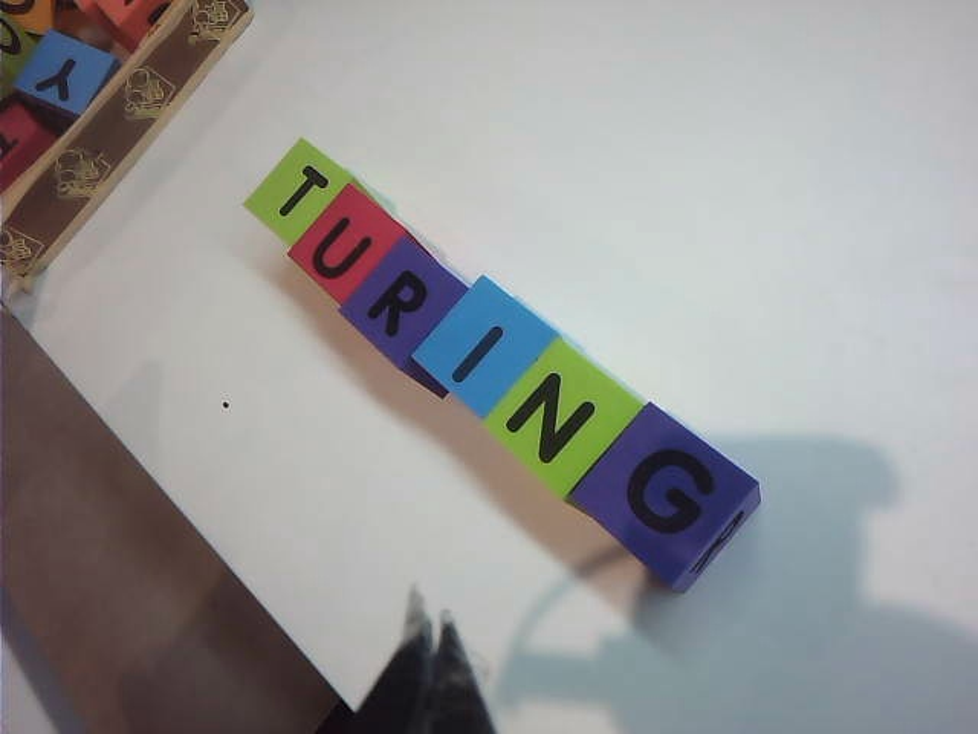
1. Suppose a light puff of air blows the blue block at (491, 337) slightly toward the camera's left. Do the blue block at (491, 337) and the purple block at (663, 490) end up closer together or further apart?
further apart
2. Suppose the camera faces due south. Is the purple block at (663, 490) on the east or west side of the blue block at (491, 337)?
west
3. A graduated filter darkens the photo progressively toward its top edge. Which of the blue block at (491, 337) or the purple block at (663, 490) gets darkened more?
the blue block
